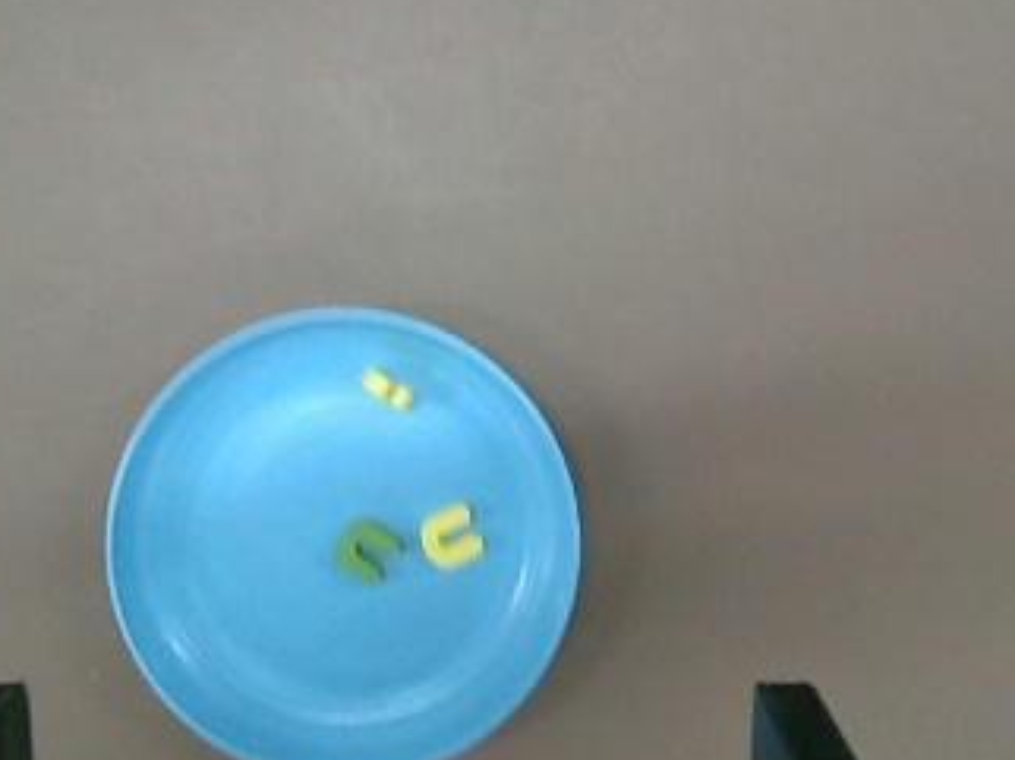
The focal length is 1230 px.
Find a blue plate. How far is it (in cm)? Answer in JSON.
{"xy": [313, 673], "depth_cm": 52.9}
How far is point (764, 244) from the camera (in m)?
0.54
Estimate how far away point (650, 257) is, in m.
0.54
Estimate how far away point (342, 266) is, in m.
0.54
